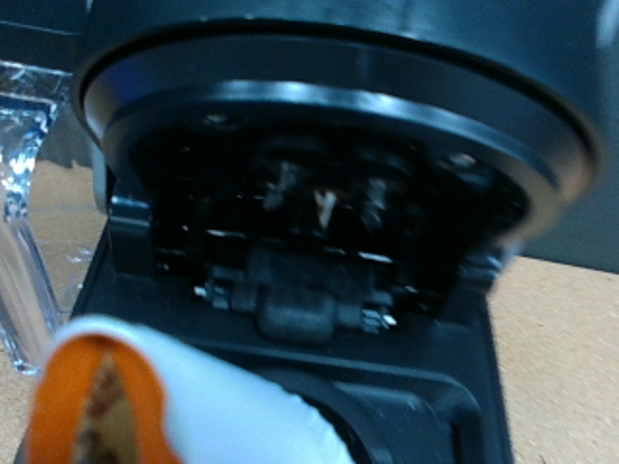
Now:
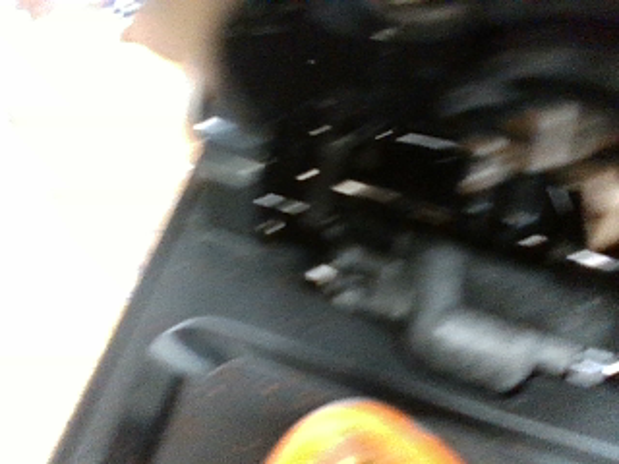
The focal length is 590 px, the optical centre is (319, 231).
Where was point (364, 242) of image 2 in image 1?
[227, 266]
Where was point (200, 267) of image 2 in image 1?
[117, 298]
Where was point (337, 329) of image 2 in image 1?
[216, 323]
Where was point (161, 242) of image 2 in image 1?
[87, 285]
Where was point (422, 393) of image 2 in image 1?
[275, 353]
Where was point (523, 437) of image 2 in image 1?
[341, 371]
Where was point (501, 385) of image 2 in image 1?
[321, 339]
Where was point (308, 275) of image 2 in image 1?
[193, 293]
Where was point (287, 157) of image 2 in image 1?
[168, 217]
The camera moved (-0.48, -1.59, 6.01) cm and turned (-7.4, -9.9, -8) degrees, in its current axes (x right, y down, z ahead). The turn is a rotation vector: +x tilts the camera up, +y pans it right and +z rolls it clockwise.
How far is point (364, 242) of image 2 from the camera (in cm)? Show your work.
In image 1: (227, 266)
Lens distortion: small
Without the rotation = (227, 266) rotated by (7.4, 9.9, 8) degrees = (331, 184)
Shift in y = 184 − 242 = -58 px
Pixels from centre = 184 − 231 = -47 px
Depth = (focal length × move down − pixels from centre × move ahead) ÷ shift = (590 × (-1.59) − (-47) × 6.01) ÷ (-58) = (-938.1 − (-282.47)) ÷ (-58) = -655.63 ÷ (-58) = 11.3 cm
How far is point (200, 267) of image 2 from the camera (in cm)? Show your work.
In image 1: (117, 298)
Lens distortion: small
Without the rotation = (117, 298) rotated by (7.4, 9.9, 8) degrees = (224, 200)
Shift in y = 200 − 267 = -67 px
Pixels from centre = 200 − 231 = -31 px
Depth = (focal length × move down − pixels from centre × move ahead) ÷ shift = (590 × (-1.59) − (-31) × 6.01) ÷ (-67) = (-938.1 − (-186.31)) ÷ (-67) = -751.79 ÷ (-67) = 11.2 cm
